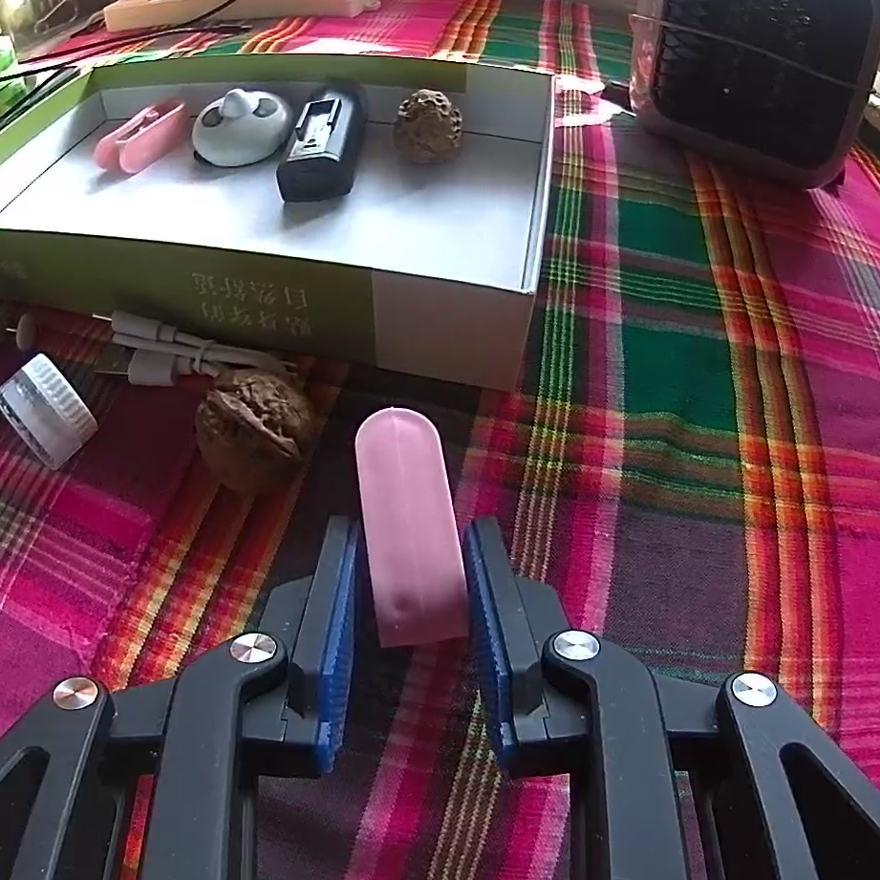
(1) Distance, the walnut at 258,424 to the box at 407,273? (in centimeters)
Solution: 4.7 centimeters
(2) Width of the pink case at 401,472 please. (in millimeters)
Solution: 17 millimeters
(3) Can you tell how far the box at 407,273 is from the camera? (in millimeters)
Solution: 131 millimeters
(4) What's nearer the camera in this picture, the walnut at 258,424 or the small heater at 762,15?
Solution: the walnut
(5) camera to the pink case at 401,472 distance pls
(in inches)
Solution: 4.5 inches
